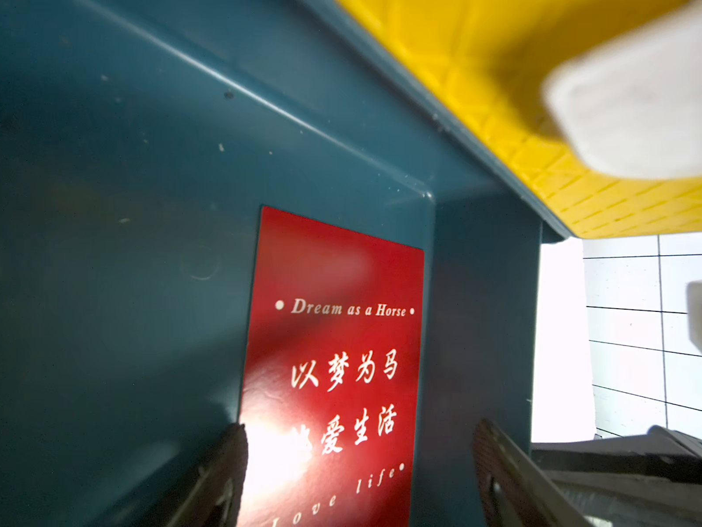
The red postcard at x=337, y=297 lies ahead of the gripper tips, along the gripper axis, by 1.8 in.
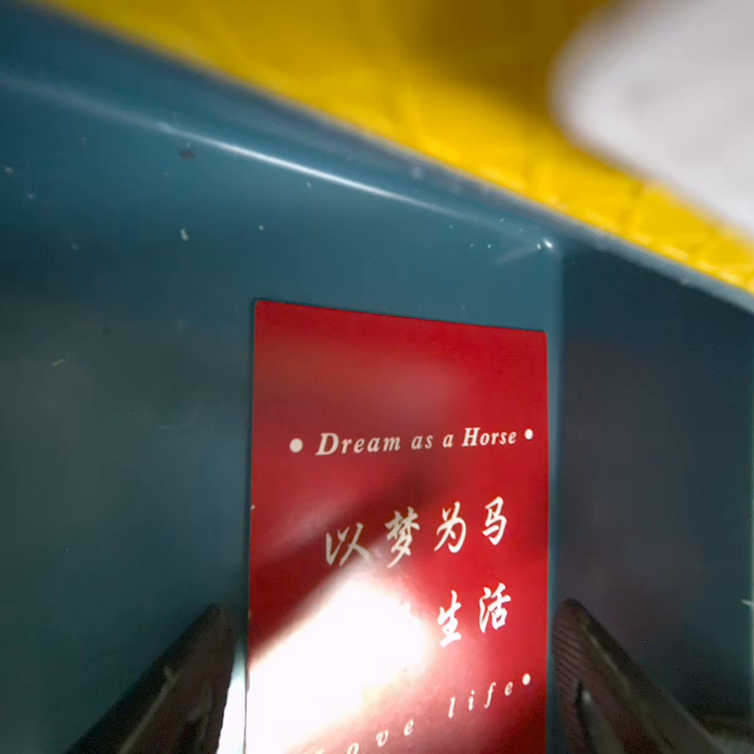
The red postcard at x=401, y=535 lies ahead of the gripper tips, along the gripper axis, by 0.9 in.
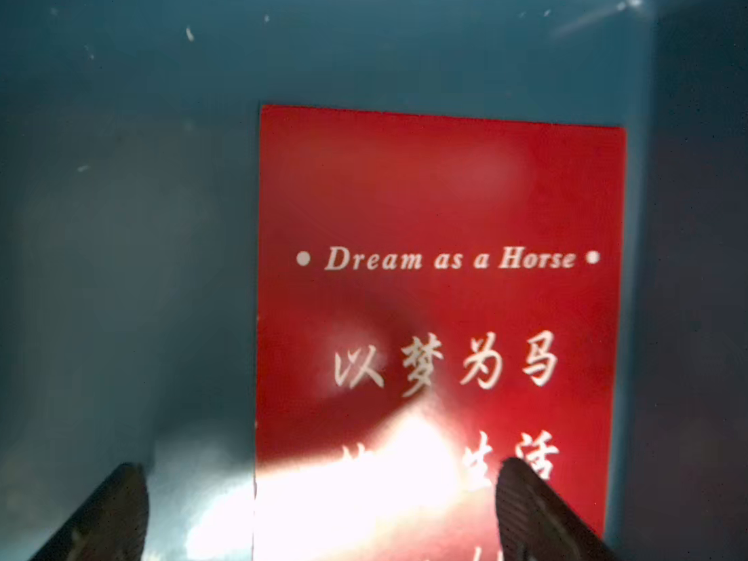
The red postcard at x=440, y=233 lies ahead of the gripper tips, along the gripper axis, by 1.4 in.
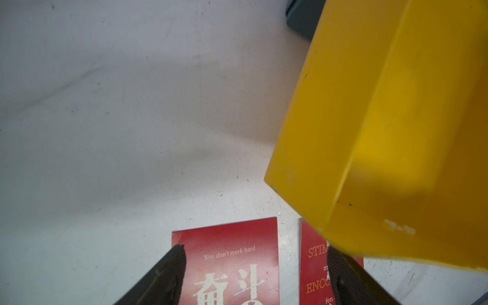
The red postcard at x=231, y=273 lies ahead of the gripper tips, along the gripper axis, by 1.2 in.
